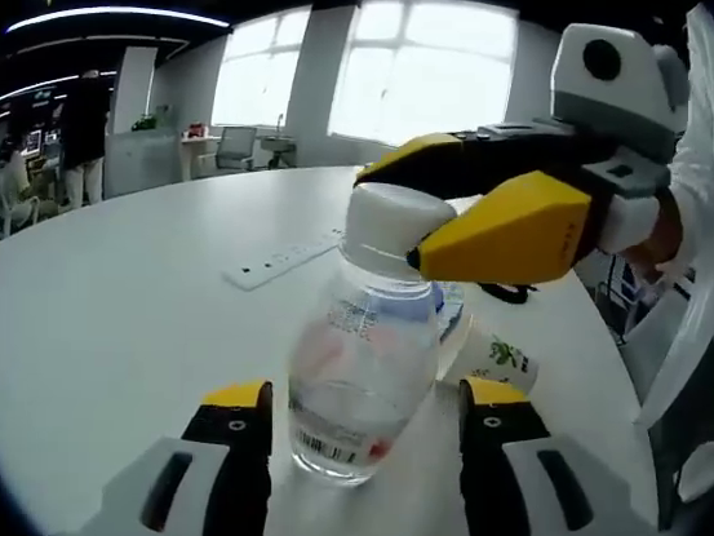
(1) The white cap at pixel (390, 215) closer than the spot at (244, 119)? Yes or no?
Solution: Yes
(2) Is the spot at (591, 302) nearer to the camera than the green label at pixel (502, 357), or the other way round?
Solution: The green label at pixel (502, 357) is closer.
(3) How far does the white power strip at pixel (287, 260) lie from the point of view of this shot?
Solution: About 39 centimeters from the camera.
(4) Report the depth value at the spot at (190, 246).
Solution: Somewhere near 37 centimeters.
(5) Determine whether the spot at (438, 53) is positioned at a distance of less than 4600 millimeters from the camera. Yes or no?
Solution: Yes
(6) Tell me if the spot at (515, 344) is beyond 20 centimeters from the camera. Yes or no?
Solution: Yes
